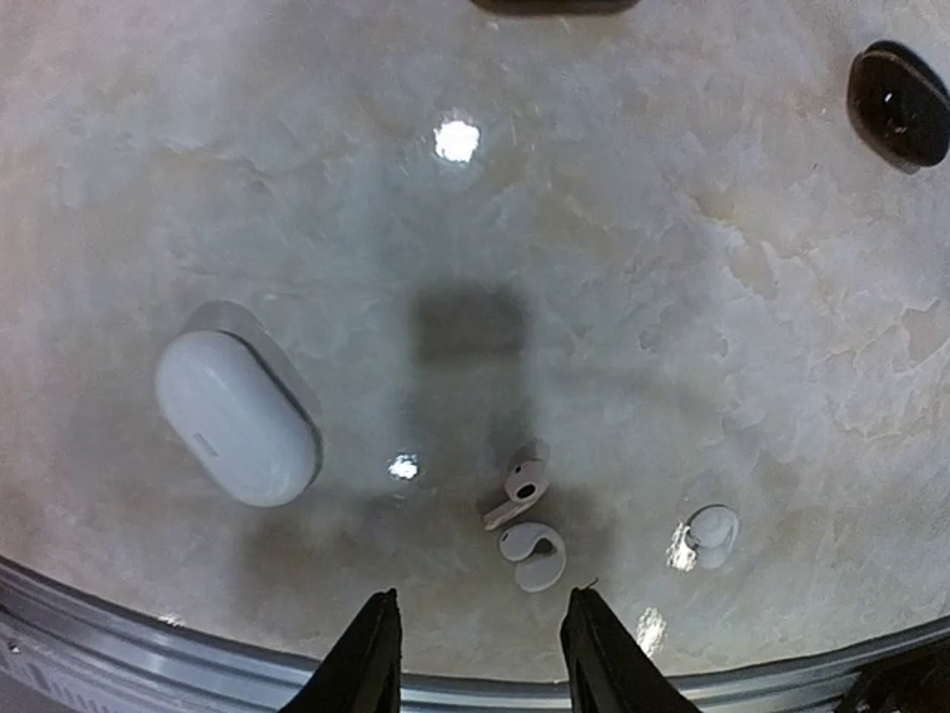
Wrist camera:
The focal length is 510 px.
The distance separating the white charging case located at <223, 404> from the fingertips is one hundred four millimetres.
